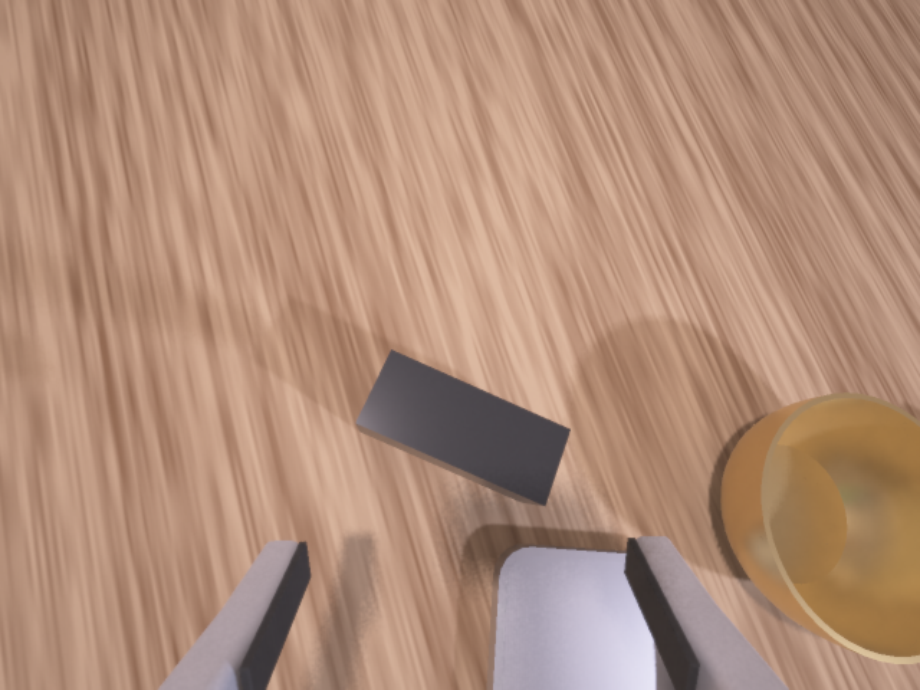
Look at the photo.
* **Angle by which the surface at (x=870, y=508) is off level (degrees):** 54 deg
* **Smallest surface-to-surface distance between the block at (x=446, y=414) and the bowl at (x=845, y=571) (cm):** 7.7 centimetres
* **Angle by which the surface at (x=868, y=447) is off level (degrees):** 68 deg
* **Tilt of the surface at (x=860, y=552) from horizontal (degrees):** 47 deg
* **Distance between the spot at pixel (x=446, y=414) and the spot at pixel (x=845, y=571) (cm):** 21.5 centimetres
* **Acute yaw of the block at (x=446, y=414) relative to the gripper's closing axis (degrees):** 23 deg
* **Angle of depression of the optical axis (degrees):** 72 deg
